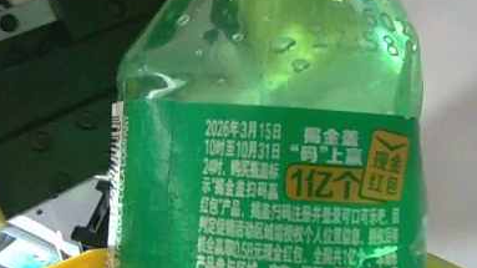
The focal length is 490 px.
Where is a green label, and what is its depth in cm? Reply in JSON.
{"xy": [268, 237], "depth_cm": 5.9}
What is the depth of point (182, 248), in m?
0.062
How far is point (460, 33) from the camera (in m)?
0.445
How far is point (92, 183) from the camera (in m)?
0.433
